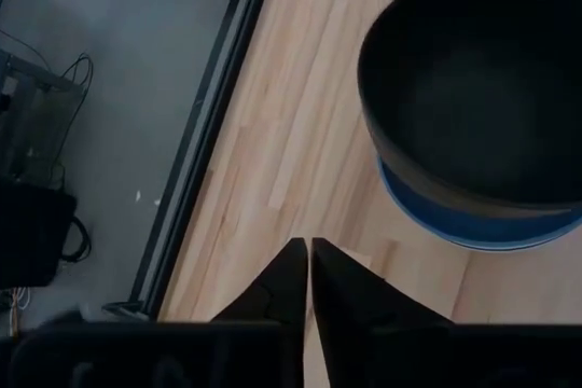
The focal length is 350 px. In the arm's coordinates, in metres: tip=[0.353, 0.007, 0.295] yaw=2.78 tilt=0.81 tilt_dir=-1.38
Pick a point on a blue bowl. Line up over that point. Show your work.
Blue bowl: pixel (532, 232)
Where the gripper would land: (433, 295)
Error right in the image ≈ 0.078 m
Error up in the image ≈ 0.031 m
Image right, in the arm's axes = (cos(yaw), sin(yaw)) = (cos(2.78), sin(2.78)) = (-0.935, 0.354)
Image up, in the arm's axes = (-sin(yaw), cos(yaw)) = (-0.354, -0.935)
Move = error right × image right + error up × image up = 0.078 × (-0.935, 0.354) + 0.031 × (-0.354, -0.935) = (-0.084, -0.001) m
New position = tip + move = (0.353, 0.007) + (-0.084, -0.001) = (0.269, 0.006) m
Length of the move = √((-0.084)² + (-0.001)²) = 0.084 m
Lined up to begin with (within 0.02 m)? 0.084 ≥ 0.02, so no
